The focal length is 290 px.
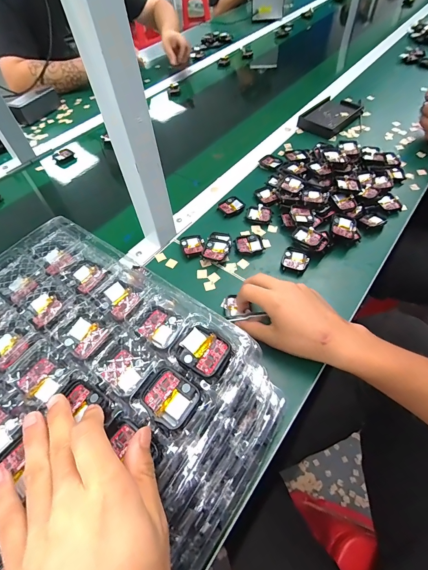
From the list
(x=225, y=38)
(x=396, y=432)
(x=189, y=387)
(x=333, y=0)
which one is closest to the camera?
(x=189, y=387)

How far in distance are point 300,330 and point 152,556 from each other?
0.23 metres

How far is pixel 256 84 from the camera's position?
62.17 inches

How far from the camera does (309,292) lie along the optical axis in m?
0.35

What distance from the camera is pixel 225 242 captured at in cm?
46.6

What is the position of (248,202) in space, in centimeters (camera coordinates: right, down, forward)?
(6.4, -15.0, 52.9)

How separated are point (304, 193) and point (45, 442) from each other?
0.49m

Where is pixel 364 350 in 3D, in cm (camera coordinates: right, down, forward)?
(16.0, 6.9, 31.1)

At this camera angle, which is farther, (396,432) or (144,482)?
(396,432)

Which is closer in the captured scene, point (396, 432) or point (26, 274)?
point (26, 274)

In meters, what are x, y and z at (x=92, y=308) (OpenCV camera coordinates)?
(-0.123, 0.024, 0.293)

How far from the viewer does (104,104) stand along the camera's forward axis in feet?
1.04

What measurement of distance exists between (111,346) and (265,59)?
1.41 metres

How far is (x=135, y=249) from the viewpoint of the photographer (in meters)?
0.48

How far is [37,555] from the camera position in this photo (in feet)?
0.51

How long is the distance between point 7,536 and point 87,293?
0.624ft

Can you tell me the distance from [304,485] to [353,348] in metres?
0.79

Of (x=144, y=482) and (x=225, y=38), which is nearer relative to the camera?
(x=144, y=482)

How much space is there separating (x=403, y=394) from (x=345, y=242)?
24.4 cm

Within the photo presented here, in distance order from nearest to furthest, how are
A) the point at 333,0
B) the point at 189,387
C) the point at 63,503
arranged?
the point at 63,503 → the point at 189,387 → the point at 333,0

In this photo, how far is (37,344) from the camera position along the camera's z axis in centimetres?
27.2

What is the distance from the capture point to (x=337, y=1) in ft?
4.32

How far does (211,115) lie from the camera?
141.4 centimetres
